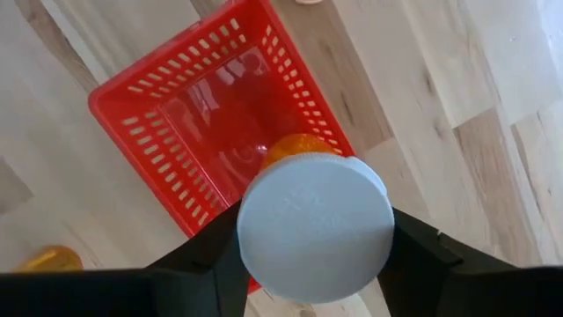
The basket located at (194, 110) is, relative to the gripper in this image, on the left.
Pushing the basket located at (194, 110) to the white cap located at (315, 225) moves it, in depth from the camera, closer
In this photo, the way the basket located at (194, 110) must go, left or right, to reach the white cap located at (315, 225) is right.
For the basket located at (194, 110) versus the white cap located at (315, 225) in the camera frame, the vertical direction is up.
